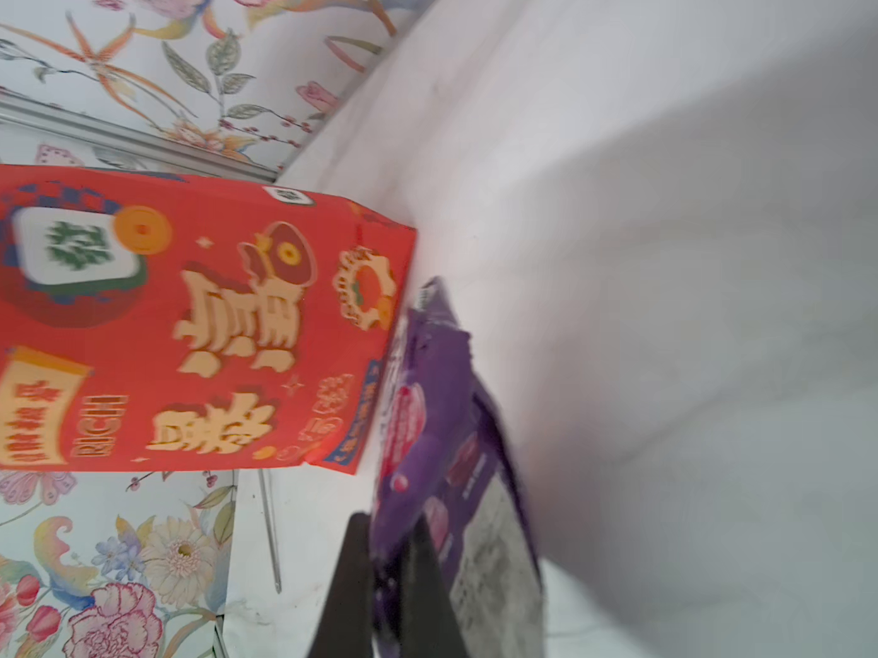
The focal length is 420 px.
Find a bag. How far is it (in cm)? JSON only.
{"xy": [160, 316], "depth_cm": 21.9}
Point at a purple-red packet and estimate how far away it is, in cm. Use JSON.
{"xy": [417, 481], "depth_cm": 8.4}
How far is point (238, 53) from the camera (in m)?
0.521
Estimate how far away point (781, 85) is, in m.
0.148
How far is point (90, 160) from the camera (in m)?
0.695
